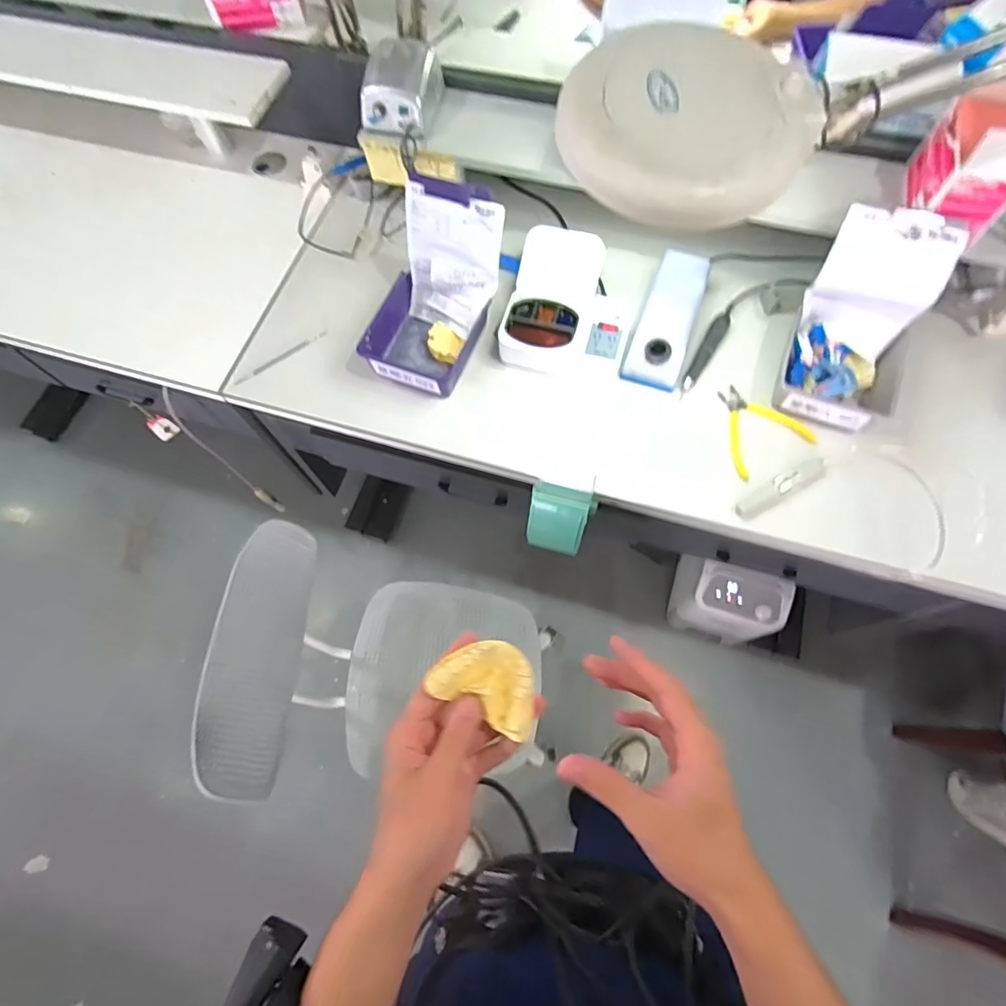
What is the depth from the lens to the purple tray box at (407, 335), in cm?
84.6
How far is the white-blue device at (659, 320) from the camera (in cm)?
84.6
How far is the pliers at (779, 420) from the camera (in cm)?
79.5
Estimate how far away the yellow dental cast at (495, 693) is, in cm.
36.2
